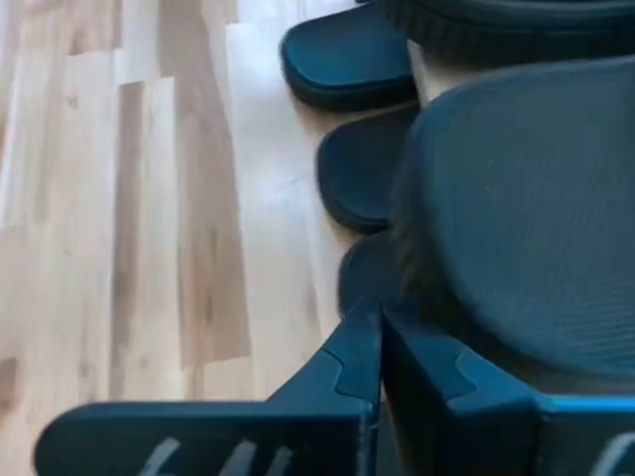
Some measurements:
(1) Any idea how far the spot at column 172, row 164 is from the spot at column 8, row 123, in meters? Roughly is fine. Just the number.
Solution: 0.14
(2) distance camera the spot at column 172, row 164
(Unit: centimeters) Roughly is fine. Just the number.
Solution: 32
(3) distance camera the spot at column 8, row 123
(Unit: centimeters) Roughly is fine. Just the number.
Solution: 35
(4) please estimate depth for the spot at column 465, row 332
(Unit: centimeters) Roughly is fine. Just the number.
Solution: 9
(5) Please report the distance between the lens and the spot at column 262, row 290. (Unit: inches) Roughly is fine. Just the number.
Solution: 11
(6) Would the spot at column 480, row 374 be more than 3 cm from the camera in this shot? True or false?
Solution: true
